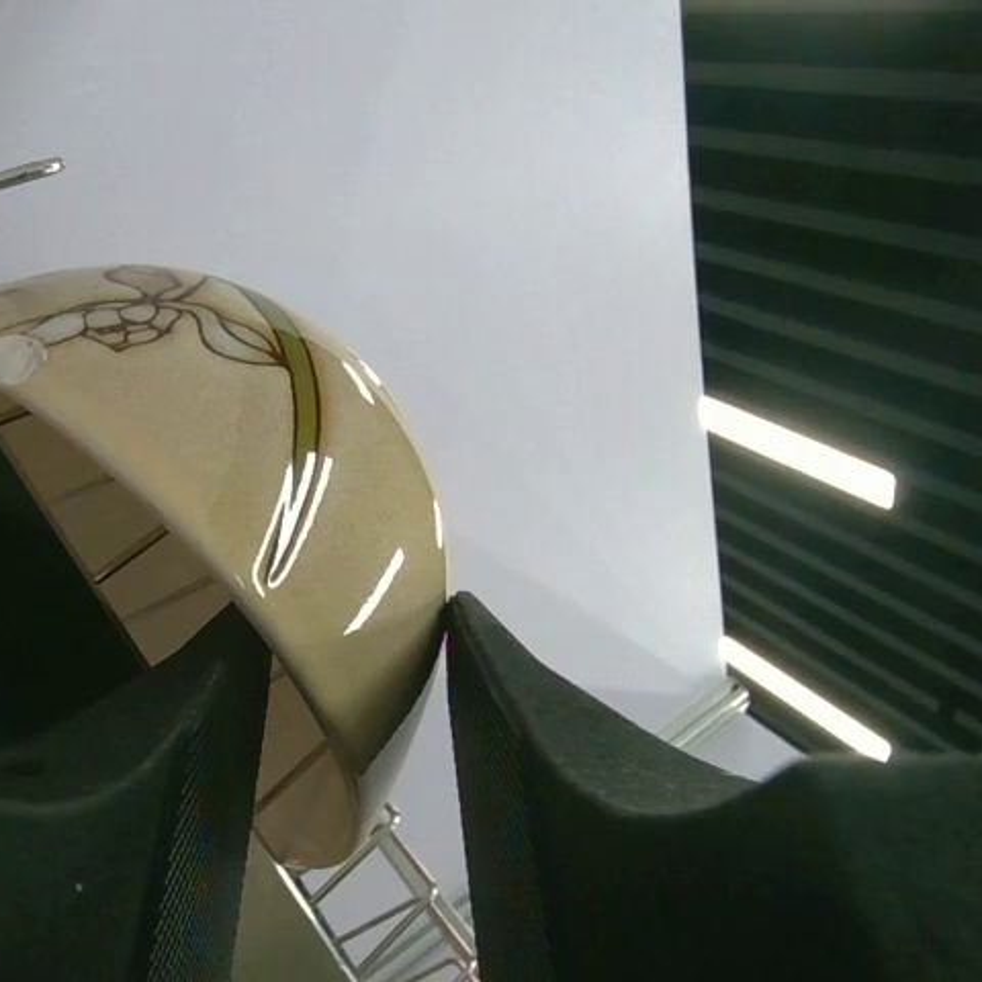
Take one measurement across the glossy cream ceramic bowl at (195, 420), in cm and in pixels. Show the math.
True span ≈ 8.5 cm
Edge pixels: (94, 268), (406, 739)
Span in pixels = √((406 − 94)² + (739 − 268)²) = 565 px
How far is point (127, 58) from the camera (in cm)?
49.0
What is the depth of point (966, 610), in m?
2.080
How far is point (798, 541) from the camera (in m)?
2.464
